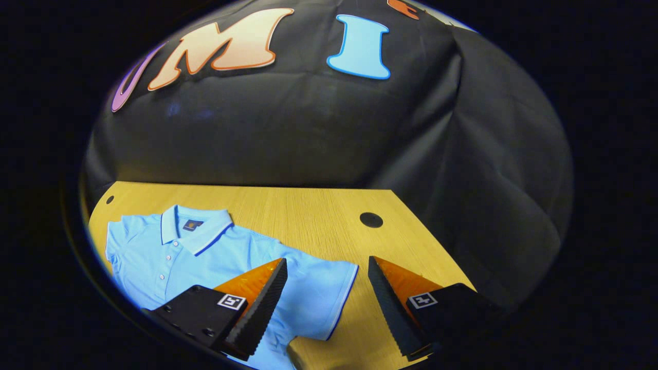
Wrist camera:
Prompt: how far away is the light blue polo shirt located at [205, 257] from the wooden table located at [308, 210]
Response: 23.0 cm

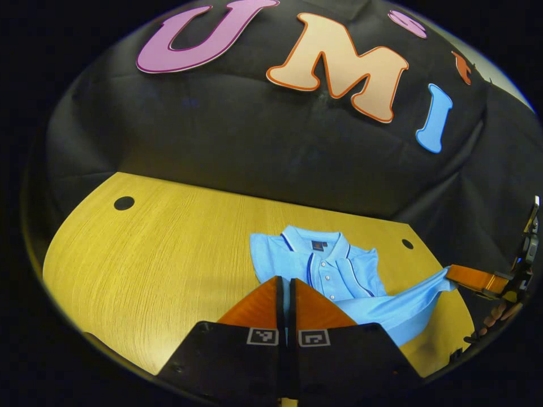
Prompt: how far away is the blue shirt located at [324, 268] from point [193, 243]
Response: 24.9 cm

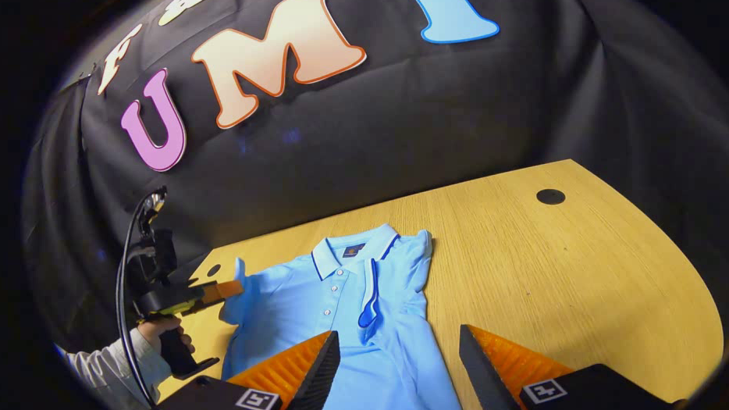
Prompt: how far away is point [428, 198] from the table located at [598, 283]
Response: 37.0 cm

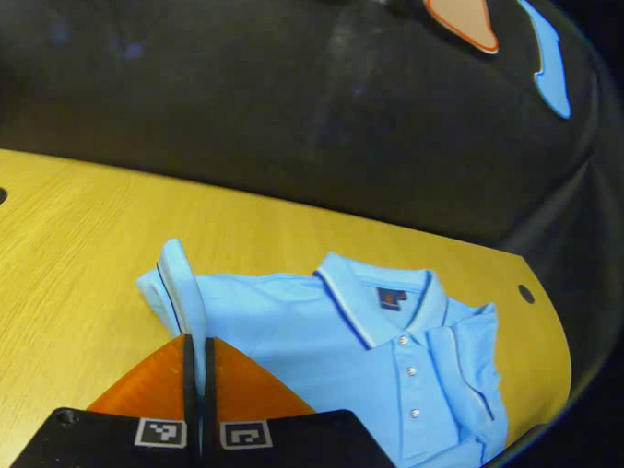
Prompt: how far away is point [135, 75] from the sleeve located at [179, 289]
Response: 25.4 cm

